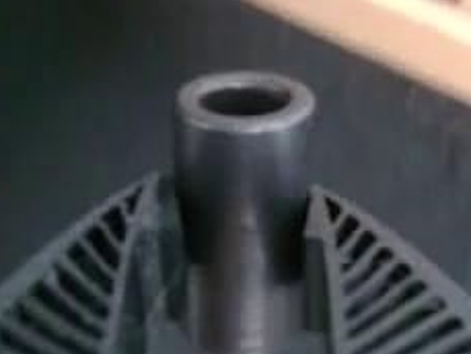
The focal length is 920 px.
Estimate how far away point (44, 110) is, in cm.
25.0
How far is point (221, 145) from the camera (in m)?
0.119
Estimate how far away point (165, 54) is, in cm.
25.9
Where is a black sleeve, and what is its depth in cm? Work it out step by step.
Location: (243, 210)
Endpoints: (181, 212), (304, 219)
Size in the image = sqrt((304 - 181)^2 + (219 - 212)^2) = 123 px
Actual size ≈ 1.7 cm
Distance = focal length * actual size / size in the image = 920 * 1.7 / 123 = 12.7 cm
